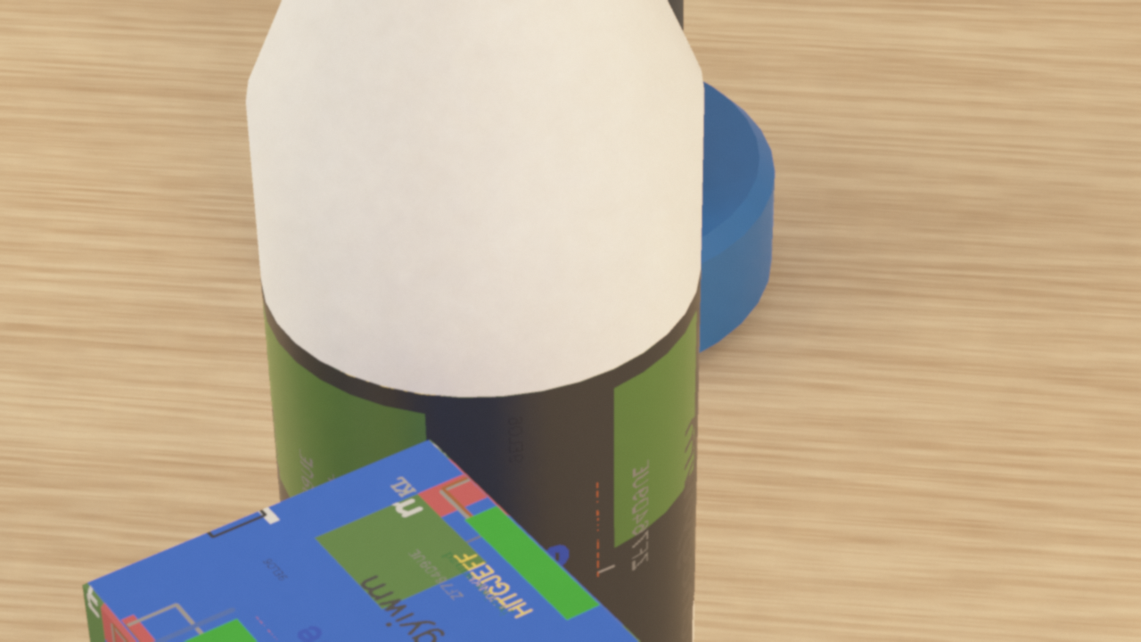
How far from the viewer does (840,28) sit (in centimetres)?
87.5

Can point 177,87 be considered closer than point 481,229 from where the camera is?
No

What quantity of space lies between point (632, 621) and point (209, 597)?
12.2 cm

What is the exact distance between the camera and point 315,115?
18.50 inches

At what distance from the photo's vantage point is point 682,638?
548 mm

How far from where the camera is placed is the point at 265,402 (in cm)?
73.1

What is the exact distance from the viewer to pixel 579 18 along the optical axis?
463mm

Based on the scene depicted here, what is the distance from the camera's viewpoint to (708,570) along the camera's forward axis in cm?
67.8

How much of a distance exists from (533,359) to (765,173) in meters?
0.28

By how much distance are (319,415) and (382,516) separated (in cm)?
6.7

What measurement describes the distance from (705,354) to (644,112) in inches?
10.88

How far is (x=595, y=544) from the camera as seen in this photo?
1.673 ft

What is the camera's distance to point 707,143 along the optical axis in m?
0.76

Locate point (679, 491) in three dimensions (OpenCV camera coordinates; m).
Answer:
(0.019, 0.030, 0.524)

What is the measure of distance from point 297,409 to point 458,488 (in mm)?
72

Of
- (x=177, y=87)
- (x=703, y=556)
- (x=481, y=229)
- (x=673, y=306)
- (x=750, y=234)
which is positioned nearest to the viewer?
(x=481, y=229)

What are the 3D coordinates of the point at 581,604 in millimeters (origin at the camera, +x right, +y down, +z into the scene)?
(2, 40, 421)

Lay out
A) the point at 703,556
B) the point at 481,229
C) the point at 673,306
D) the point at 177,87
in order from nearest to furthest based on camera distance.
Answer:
the point at 481,229 < the point at 673,306 < the point at 703,556 < the point at 177,87

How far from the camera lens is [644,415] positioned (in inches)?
19.76

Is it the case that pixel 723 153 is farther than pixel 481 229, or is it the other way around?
pixel 723 153

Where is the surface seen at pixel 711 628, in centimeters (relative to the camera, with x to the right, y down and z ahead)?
(3.1, 6.8, 66.2)

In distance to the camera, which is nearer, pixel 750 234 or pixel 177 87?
pixel 750 234
